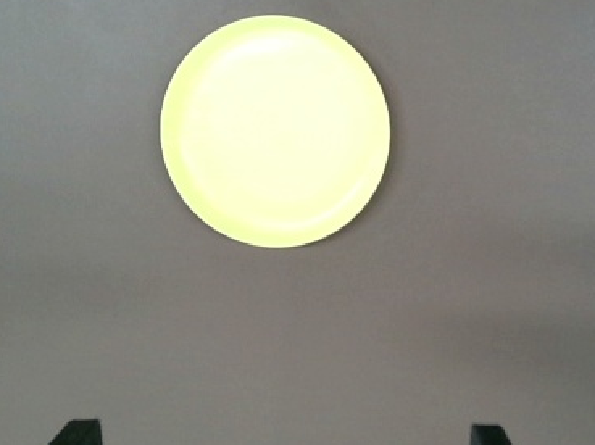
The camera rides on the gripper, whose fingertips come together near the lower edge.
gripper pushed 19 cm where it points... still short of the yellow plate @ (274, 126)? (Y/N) Y
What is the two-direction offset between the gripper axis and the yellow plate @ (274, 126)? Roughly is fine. 3 cm to the left, 9 cm up
